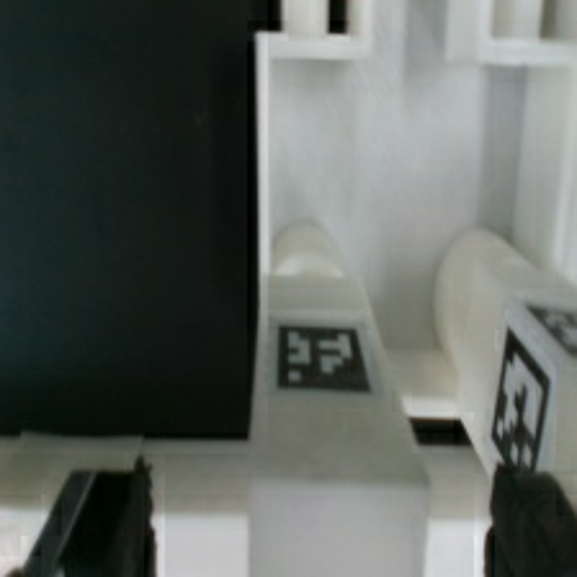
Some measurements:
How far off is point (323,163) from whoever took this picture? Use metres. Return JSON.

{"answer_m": 0.153}

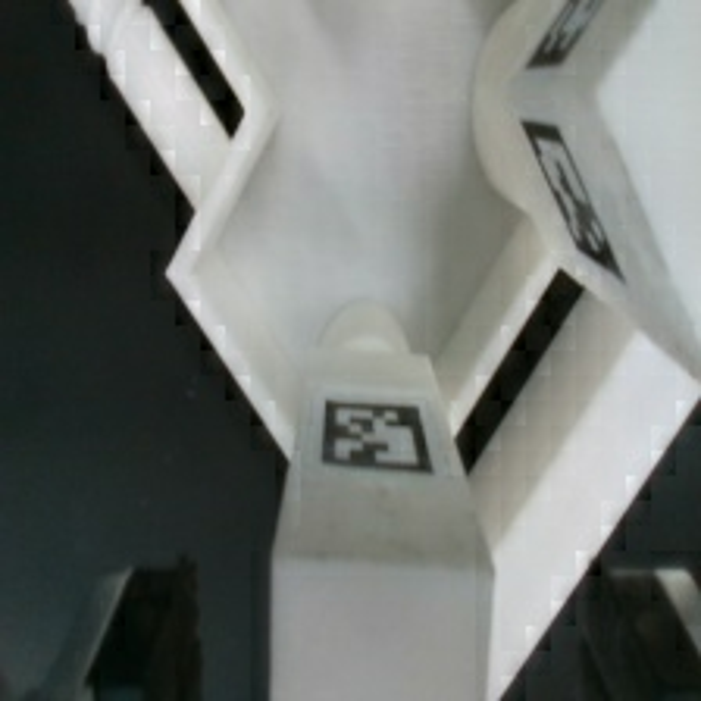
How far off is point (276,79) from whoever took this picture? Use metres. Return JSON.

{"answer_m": 0.142}

